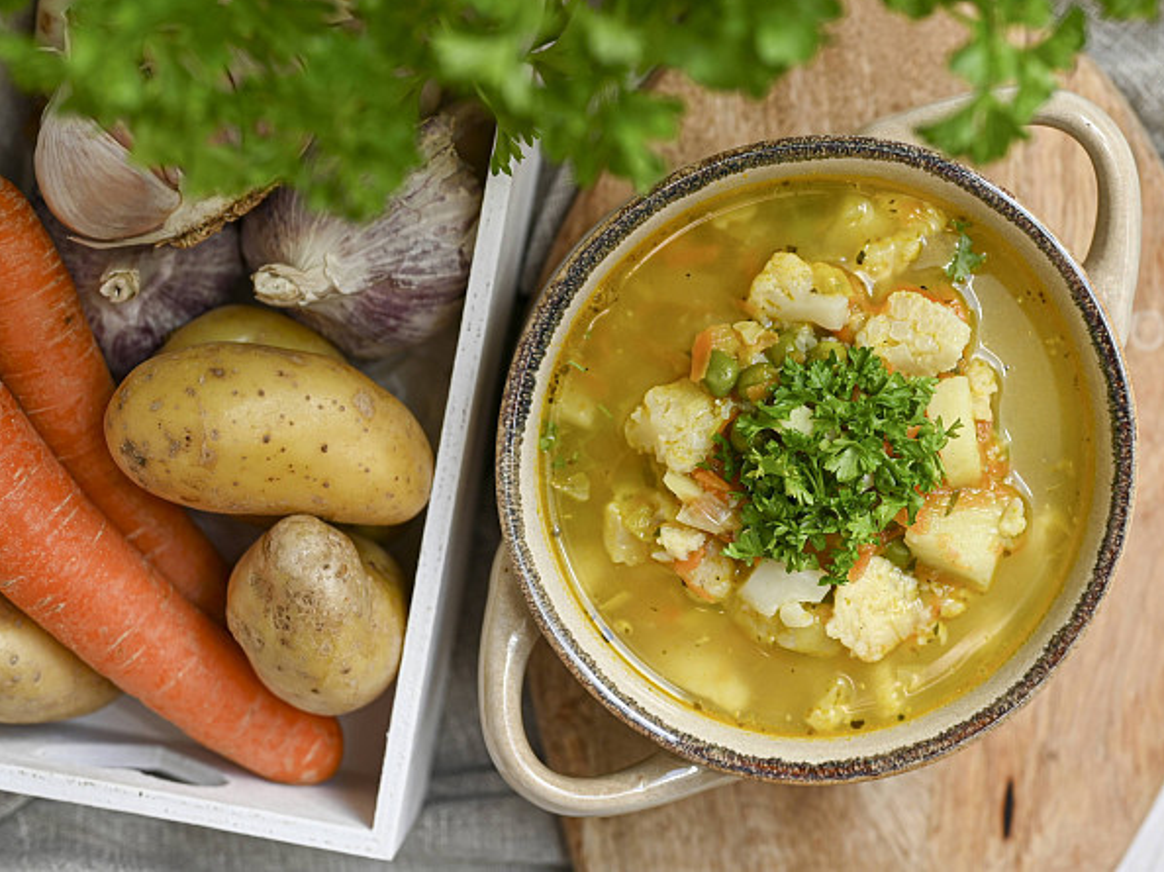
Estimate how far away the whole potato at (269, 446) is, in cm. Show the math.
Opposite edges: (103, 421), (432, 446)
Physical size ≈ 8.1 cm
Size in the image = √((432 - 103)² + (446 - 421)²) = 330 px
Focal length ≈ 2920 px
Distance = focal length × physical size / size in the image = 2920 × 8.1 / 330 = 71.7 cm
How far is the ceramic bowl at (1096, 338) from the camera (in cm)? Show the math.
Opposite edges: (867, 124), (862, 782)
Physical size ≈ 16.0 cm
Size in the image = √((867 - 862)² + (782 - 124)²) = 658 px
Distance = focal length × physical size / size in the image = 2920 × 16.0 / 658 = 71.0 cm
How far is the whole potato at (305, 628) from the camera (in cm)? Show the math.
Opposite edges: (313, 516), (313, 715)
Physical size ≈ 4.9 cm
Size in the image = 715 - 516 = 199 px
Distance = focal length × physical size / size in the image = 2920 × 4.9 / 199 = 71.9 cm
